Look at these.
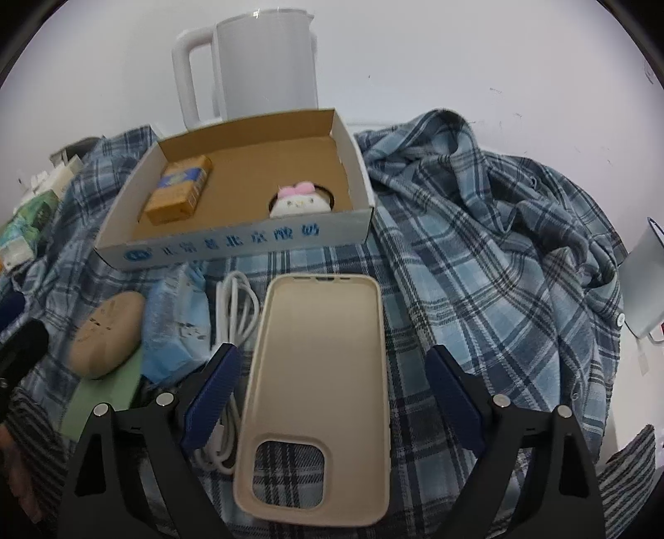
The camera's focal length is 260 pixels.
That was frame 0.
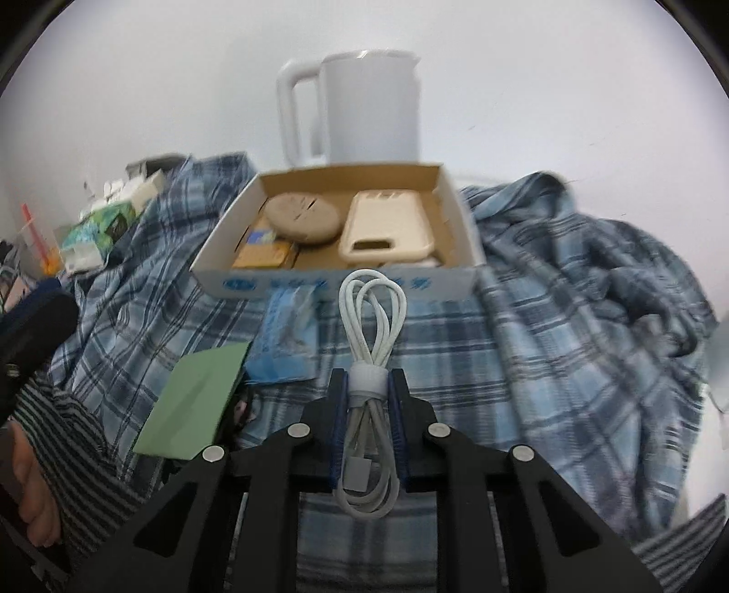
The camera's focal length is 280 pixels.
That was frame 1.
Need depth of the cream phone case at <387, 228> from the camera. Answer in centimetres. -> Approximately 26 cm.
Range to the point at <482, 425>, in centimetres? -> Approximately 14 cm.
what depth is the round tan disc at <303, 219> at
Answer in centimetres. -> Approximately 26 cm.
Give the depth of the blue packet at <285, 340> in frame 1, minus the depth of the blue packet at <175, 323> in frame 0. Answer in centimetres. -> 4 cm.
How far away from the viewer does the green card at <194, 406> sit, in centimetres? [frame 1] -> Approximately 14 cm.
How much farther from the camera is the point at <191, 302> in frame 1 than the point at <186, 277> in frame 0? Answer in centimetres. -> 10 cm.
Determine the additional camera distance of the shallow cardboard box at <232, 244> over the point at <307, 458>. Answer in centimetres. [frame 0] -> Approximately 7 cm.
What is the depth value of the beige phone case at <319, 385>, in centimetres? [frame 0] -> Approximately 13 cm.
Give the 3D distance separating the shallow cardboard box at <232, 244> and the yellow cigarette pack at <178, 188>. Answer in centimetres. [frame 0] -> Approximately 11 cm.
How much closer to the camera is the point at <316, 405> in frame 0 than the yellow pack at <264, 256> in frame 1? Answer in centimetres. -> 12 cm.
